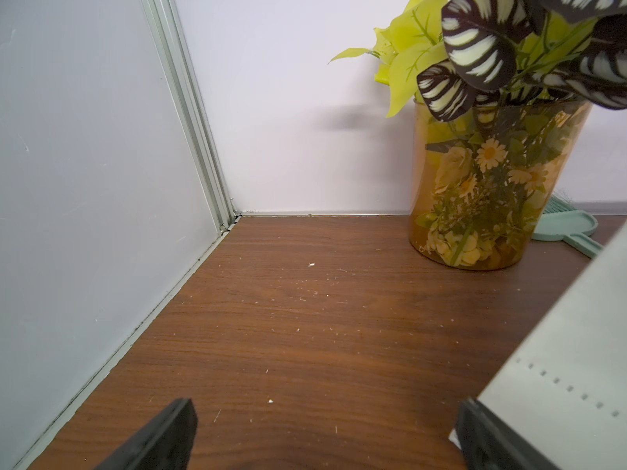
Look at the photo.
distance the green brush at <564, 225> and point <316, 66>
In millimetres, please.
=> That's roughly 414 mm.
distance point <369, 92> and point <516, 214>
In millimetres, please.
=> That's roughly 259 mm.
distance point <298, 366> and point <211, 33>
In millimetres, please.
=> That's roughly 461 mm.
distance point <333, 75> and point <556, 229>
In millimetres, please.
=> That's roughly 377 mm.
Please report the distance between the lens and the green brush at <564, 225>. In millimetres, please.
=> Around 355 mm.
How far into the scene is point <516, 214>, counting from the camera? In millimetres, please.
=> The camera is 278 mm from point <516, 214>.
